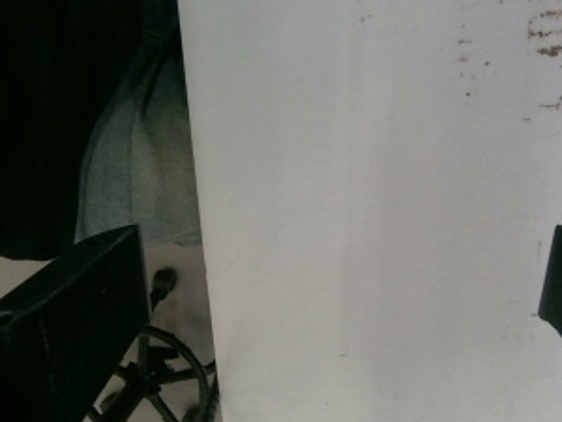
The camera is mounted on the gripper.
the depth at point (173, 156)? 384 mm.
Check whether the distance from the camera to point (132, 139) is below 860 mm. Yes.
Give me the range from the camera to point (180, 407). 1068 mm.
